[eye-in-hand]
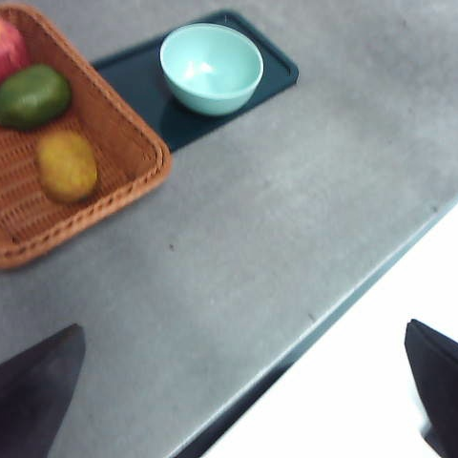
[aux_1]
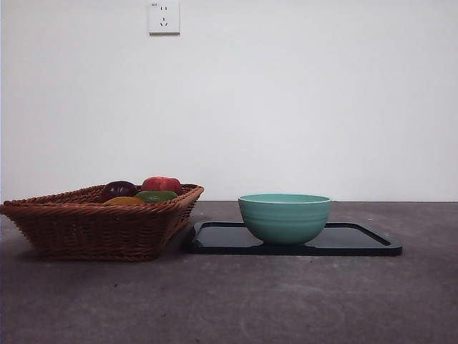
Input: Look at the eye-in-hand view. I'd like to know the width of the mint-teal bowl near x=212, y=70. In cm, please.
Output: 12.3
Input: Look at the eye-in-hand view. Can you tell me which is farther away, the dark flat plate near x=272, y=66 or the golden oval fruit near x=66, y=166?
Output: dark flat plate
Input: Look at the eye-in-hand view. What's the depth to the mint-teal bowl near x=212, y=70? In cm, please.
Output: 56.7
